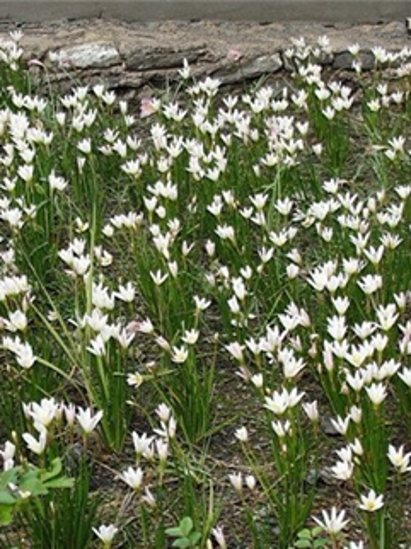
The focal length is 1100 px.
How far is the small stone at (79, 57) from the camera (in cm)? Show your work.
Endpoints: (48, 58), (119, 53)
Real size ≈ 38.5 cm
Apparent size = √((119 − 48)² + (58 − 53)²) = 71 px
Depth = focal length × real size ÷ apparent size = 1100 × 38.5 ÷ 71 = 596.5 cm
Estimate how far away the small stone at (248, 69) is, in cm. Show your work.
Endpoints: (219, 79), (282, 60)
Real size ≈ 35.1 cm
Apparent size = √((282 − 219)² + (79 − 60)²) = 66 px
Depth = focal length × real size ÷ apparent size = 1100 × 35.1 ÷ 66 = 585.0 cm
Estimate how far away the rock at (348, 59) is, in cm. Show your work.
Endpoints: (332, 60), (374, 58)
Real size ≈ 22.5 cm
Apparent size = √((374 − 332)² + (60 − 58)²) = 42 px
Depth = focal length × real size ÷ apparent size = 1100 × 22.5 ÷ 42 = 589.3 cm
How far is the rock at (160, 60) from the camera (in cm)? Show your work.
Endpoints: (128, 61), (204, 55)
Real size ≈ 41.3 cm
Apparent size = √((204 − 128)² + (61 − 55)²) = 76 px
Depth = focal length × real size ÷ apparent size = 1100 × 41.3 ÷ 76 = 597.8 cm
